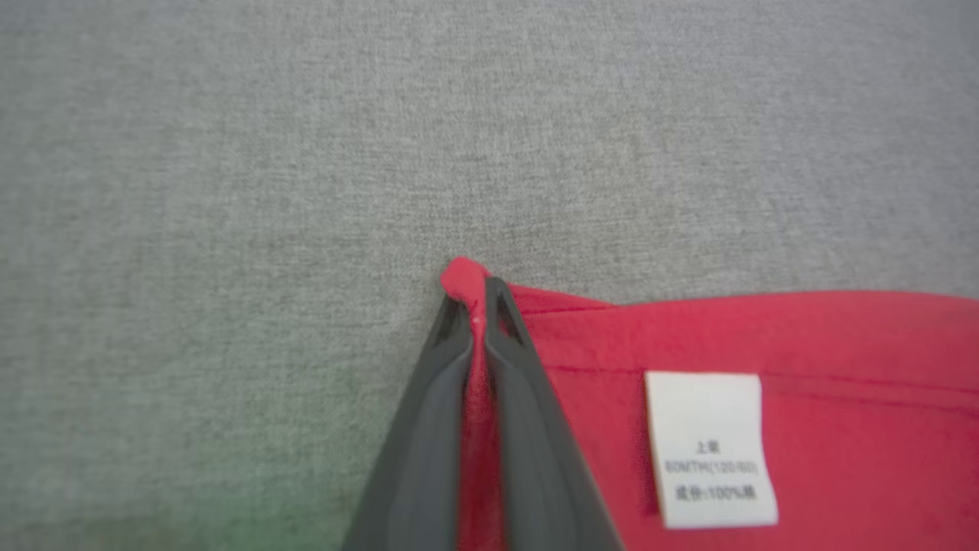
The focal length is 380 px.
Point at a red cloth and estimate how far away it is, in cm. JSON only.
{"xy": [861, 357], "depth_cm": 9.5}
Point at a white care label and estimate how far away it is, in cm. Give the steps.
Pixel: (715, 490)
Opposite edges: (701, 374), (720, 526)
Size in the image = √((720 − 701)² + (526 − 374)²) = 153 px
Real size ≈ 3.3 cm
Distance = focal length × real size / size in the image = 380 × 3.3 / 153 = 8.2 cm
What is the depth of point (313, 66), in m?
0.11
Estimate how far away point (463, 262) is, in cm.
9.3
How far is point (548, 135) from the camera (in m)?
0.11
